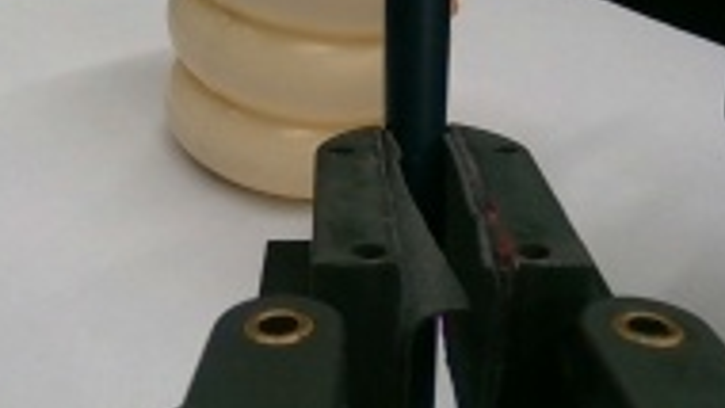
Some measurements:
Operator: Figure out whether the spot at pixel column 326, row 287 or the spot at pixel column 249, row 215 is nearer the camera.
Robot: the spot at pixel column 326, row 287
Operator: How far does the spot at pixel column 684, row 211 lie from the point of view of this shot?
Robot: approx. 0.342 m
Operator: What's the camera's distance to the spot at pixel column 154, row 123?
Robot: approx. 0.327 m
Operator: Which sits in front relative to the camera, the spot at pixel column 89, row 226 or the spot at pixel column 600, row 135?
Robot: the spot at pixel column 89, row 226
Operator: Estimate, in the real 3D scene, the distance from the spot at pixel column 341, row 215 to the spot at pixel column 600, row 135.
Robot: approx. 0.330 m
